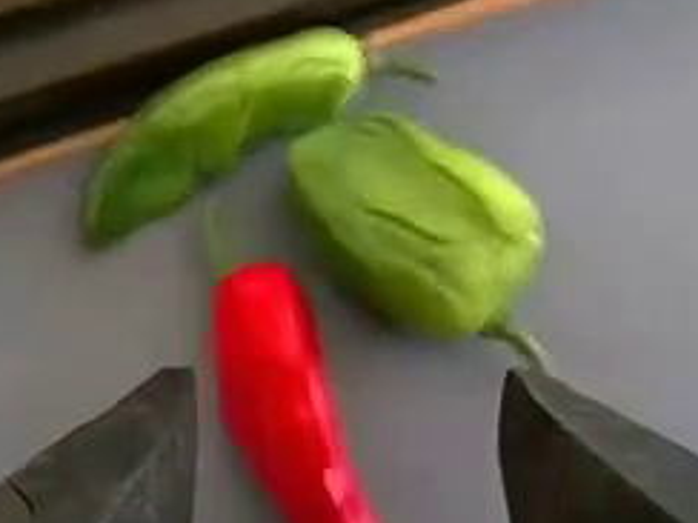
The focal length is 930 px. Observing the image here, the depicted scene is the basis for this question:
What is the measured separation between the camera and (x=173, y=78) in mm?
142

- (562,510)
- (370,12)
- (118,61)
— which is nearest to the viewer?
(562,510)

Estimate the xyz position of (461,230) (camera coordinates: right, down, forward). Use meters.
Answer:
(0.016, -0.005, 0.134)

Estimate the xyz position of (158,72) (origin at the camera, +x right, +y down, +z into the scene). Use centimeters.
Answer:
(-2.9, -2.9, 13.9)

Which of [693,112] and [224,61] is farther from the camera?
[693,112]

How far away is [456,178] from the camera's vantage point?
136 millimetres

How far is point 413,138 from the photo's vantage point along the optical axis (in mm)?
138

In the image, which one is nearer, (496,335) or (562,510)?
(562,510)

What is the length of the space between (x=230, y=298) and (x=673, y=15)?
0.10 m

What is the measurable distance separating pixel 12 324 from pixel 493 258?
0.234ft

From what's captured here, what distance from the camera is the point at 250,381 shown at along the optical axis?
13.5cm

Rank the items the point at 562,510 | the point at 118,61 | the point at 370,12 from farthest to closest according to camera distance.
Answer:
the point at 370,12, the point at 118,61, the point at 562,510

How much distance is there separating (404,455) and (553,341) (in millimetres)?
31

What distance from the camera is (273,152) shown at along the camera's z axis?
0.490 feet

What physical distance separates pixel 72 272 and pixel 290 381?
0.04m

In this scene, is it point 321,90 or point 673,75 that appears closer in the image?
point 321,90

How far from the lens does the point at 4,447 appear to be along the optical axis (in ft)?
0.43

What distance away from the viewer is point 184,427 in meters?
0.10

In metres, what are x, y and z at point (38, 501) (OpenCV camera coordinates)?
(-0.024, 0.019, 0.070)

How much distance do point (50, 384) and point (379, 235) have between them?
0.05m

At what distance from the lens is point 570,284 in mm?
154

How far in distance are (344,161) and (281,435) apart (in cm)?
4.1

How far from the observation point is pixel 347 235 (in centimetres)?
13.4
